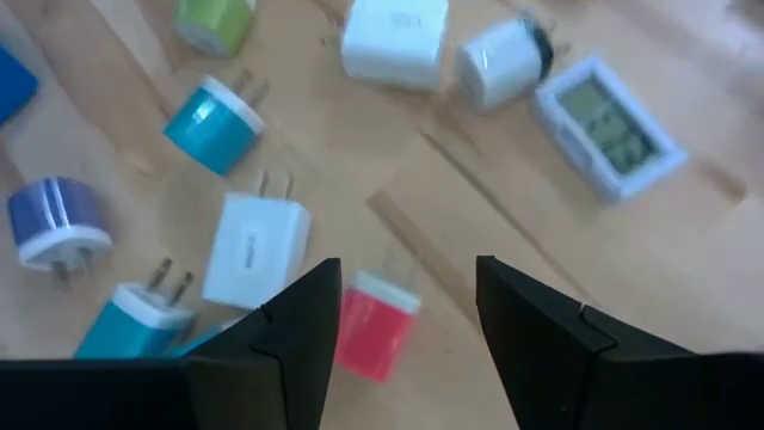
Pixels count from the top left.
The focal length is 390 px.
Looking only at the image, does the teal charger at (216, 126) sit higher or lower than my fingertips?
The teal charger at (216, 126) is higher in the image.

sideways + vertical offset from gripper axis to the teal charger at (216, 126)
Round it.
It's 8 cm left and 3 cm up in the gripper's frame.

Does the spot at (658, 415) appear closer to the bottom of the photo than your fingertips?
Yes.

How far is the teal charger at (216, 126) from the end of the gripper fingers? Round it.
12 cm, roughly.

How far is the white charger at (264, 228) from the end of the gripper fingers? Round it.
8 cm, roughly.

